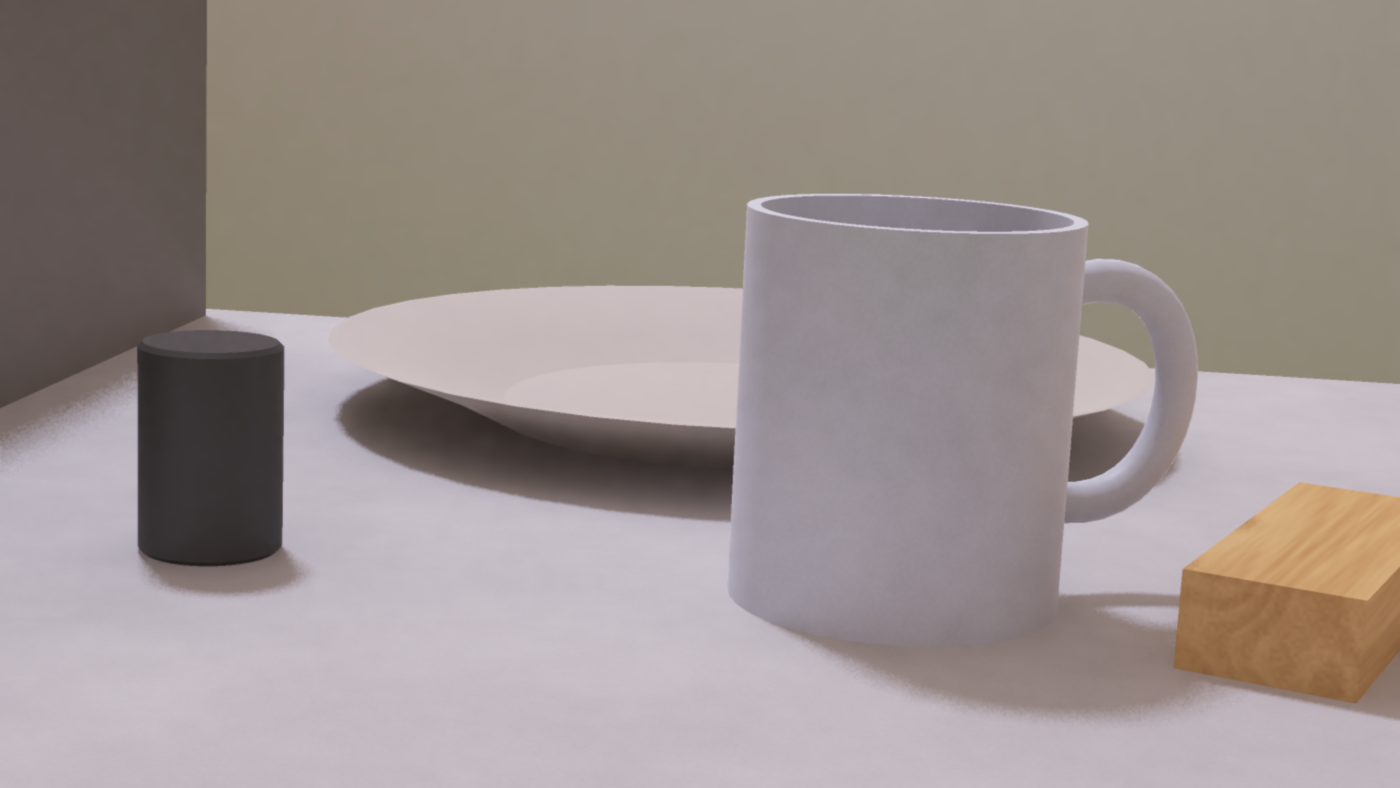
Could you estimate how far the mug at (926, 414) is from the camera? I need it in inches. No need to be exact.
Approx. 18 inches
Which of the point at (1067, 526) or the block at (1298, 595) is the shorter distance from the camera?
The block at (1298, 595)
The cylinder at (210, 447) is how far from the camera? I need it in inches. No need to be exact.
Approx. 19 inches
